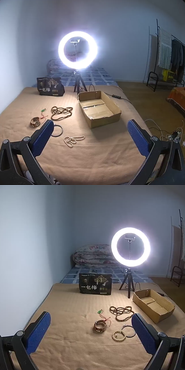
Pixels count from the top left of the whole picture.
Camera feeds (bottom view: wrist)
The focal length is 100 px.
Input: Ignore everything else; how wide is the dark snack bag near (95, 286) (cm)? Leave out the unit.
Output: 14.6
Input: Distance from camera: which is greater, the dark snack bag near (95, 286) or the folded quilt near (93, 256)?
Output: folded quilt
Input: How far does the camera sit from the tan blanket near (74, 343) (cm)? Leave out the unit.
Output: 34.5
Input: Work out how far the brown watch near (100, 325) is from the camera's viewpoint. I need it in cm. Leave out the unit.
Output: 43.6
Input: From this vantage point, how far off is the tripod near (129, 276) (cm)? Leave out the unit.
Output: 64.7
